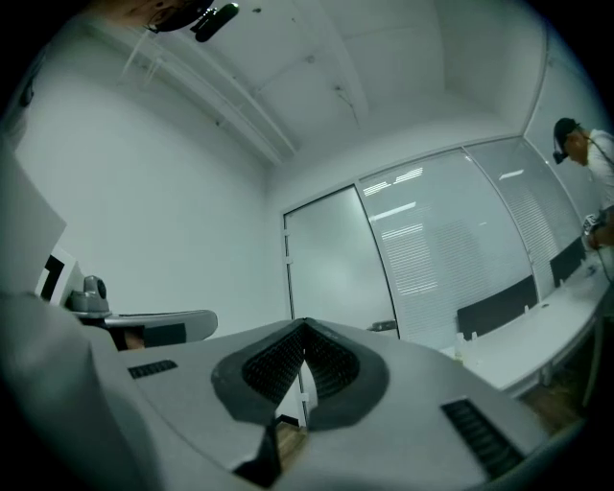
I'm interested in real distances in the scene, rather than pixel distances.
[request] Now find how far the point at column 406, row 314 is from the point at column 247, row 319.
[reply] about 1406 millimeters
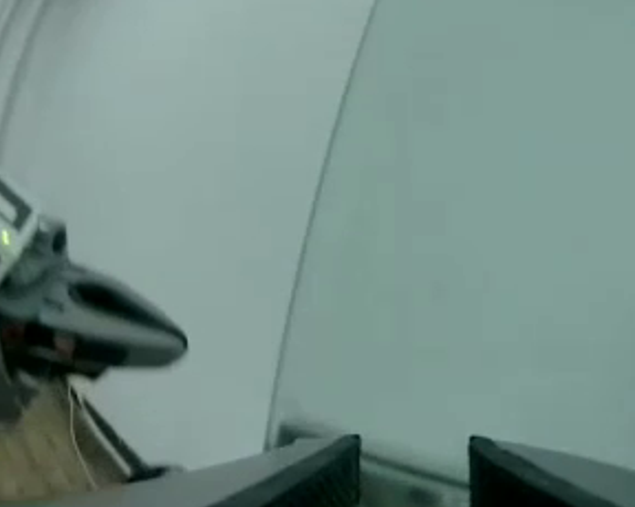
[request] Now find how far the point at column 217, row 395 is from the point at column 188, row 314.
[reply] about 153 millimeters
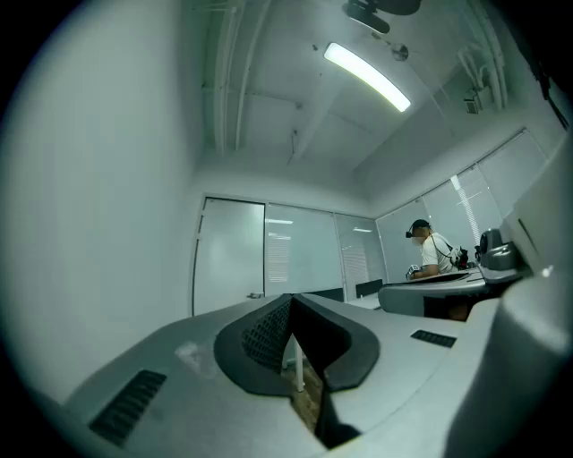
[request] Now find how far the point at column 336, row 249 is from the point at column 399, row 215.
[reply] about 1650 millimeters
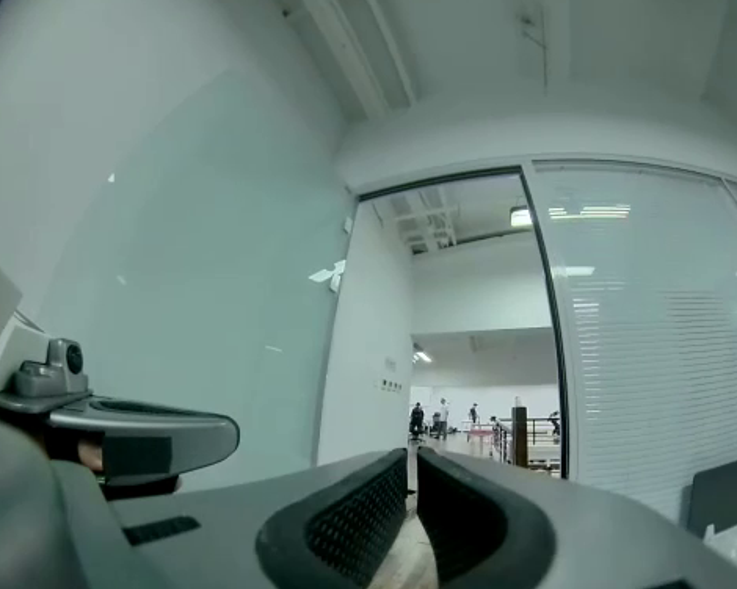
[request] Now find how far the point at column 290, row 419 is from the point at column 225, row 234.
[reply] about 893 millimeters
